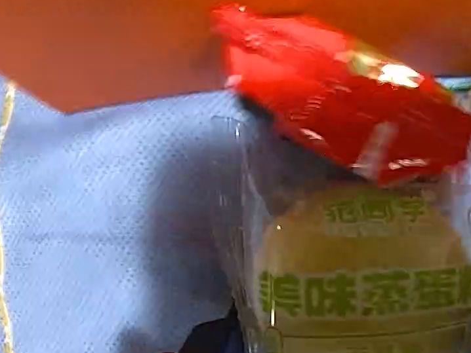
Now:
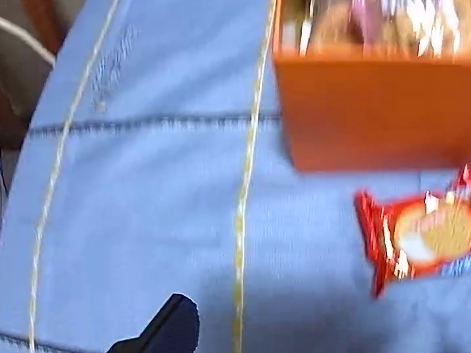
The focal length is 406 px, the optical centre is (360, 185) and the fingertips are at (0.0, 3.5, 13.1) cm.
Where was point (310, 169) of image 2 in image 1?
[85, 106]
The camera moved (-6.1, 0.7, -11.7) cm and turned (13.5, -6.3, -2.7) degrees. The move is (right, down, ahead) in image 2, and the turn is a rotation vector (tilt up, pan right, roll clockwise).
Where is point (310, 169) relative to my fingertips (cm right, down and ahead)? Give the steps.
Same point in image 1: (85, 106)
Lens distortion: too large to triangulate
Depth by eye ≈ 24.8 cm
Right of the camera = (x − centre x) × depth / focal length = (310 − 360) × 24.8 / 406 = -3.1 cm
Down from the camera = (y − centre y) × depth / focal length = (169 − 185) × 24.8 / 406 = -1.0 cm
Offset = (right, down, depth) − fingertips = (-3.1, -1.0, 24.8) − (0.0, 3.5, 13.1) = (-3.1, -4.5, 11.7) cm
Between the fingers? no
